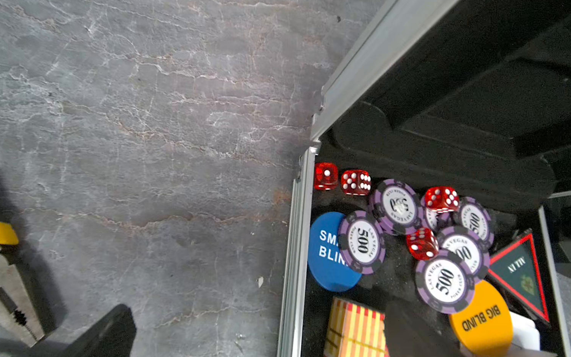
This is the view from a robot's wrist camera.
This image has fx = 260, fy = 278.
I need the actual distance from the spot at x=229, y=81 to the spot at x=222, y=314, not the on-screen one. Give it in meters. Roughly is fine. 0.17 m.
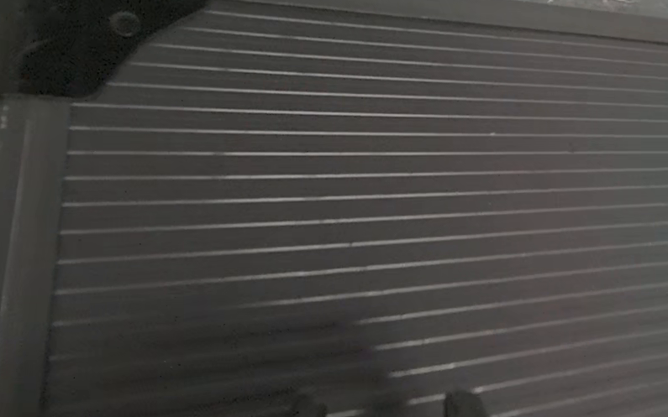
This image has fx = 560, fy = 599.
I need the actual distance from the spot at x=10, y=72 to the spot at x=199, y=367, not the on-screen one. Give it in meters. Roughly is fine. 0.06 m.
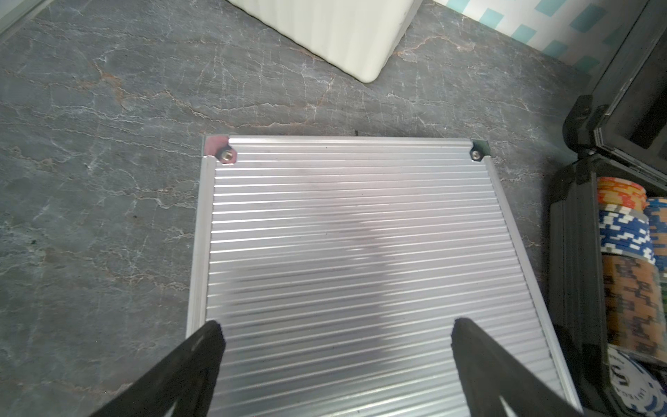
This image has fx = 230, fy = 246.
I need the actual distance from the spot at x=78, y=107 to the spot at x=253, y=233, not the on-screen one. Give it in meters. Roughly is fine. 0.20 m.
